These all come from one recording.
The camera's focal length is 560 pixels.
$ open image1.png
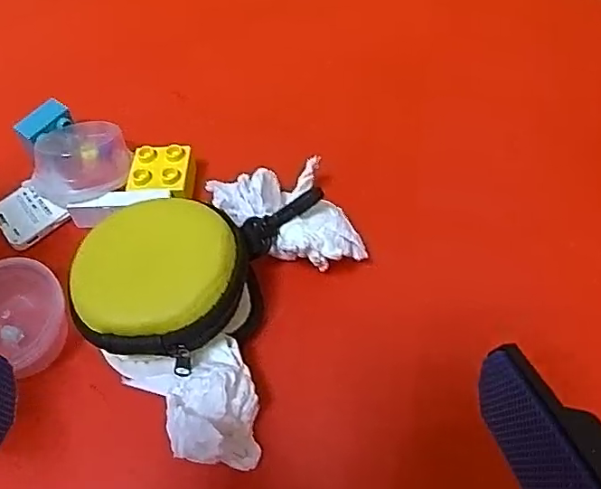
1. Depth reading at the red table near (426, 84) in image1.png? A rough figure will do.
34 cm
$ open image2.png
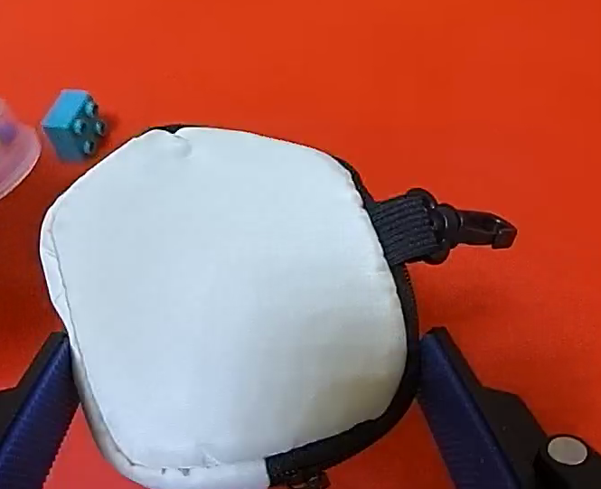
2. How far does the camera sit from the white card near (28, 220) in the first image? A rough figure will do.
28 cm
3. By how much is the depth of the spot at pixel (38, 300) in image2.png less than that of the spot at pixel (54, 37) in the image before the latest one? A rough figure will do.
15 cm
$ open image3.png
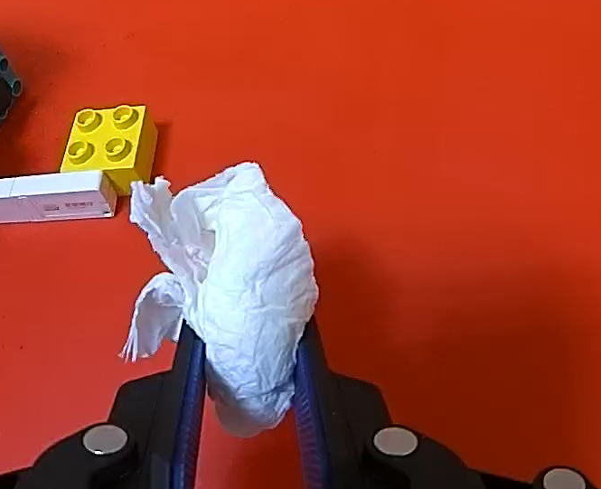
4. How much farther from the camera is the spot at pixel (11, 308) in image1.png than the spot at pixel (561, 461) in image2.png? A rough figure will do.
17 cm
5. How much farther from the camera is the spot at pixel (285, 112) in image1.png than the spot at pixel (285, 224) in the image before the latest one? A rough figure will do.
21 cm
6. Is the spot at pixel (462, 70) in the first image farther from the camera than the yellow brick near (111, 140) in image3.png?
yes
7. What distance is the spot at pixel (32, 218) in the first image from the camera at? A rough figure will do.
28 cm
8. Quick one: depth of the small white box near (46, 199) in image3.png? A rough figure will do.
20 cm
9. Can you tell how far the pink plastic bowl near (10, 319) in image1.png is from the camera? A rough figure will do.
25 cm
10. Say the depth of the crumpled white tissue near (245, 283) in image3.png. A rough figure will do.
10 cm
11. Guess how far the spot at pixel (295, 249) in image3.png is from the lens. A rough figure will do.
11 cm
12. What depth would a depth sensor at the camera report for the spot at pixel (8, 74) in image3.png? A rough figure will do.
23 cm
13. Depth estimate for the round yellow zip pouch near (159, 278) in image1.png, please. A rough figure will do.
21 cm
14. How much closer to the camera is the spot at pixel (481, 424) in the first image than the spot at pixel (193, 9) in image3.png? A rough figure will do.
5 cm
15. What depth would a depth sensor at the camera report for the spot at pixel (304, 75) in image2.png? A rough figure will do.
34 cm
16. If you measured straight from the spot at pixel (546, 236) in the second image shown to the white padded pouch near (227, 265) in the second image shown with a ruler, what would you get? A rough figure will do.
20 cm
